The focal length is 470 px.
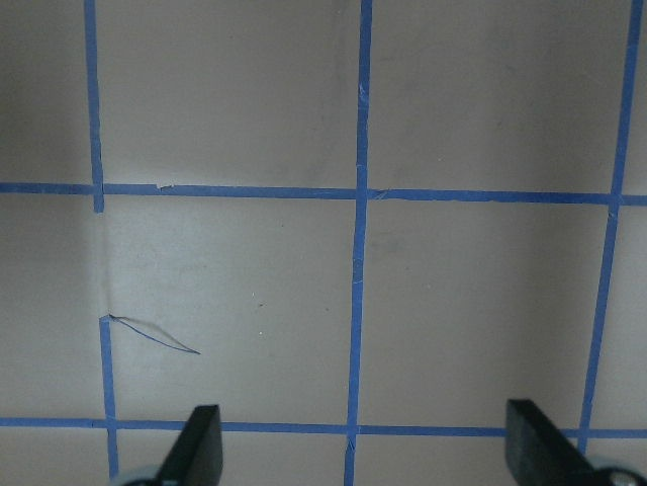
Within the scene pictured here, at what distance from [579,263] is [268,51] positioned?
1.161 feet

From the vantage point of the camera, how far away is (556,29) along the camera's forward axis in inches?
16.32

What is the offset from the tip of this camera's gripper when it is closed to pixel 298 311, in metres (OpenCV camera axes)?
(-0.038, 0.009, 0.302)

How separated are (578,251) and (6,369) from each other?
1.897 ft

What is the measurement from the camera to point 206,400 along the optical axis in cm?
47.9

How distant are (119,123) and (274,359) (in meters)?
0.268

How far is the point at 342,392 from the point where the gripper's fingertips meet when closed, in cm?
33.1

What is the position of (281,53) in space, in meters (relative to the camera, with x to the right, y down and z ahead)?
(-0.039, -0.169, 0.418)

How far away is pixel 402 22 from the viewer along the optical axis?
414mm

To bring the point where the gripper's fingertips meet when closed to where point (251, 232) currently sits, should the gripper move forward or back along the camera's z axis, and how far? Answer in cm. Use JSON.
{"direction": "forward", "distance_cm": 28.7}

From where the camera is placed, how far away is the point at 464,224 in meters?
0.446

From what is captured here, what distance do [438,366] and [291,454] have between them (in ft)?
0.583

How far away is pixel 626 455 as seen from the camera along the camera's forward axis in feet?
1.613

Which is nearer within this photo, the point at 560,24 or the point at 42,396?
the point at 560,24

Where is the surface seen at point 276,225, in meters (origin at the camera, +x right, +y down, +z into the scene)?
(-0.047, -0.017, 0.446)

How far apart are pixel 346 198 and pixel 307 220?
4.1 centimetres

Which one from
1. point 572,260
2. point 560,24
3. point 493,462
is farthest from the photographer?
point 493,462

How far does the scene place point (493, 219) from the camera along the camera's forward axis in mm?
446

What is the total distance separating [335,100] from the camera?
42.6 centimetres

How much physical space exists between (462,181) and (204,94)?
0.249m

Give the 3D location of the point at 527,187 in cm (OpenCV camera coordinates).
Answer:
(18.9, -5.2, 44.0)

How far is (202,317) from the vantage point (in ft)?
1.518

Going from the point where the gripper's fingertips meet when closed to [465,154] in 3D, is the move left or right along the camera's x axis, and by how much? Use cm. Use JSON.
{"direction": "right", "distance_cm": 11.7}

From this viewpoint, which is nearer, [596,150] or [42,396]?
[596,150]

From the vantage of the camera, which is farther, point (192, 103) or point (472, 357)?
point (472, 357)

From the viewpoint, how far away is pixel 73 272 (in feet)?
1.489

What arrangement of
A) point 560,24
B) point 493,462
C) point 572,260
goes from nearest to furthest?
1. point 560,24
2. point 572,260
3. point 493,462
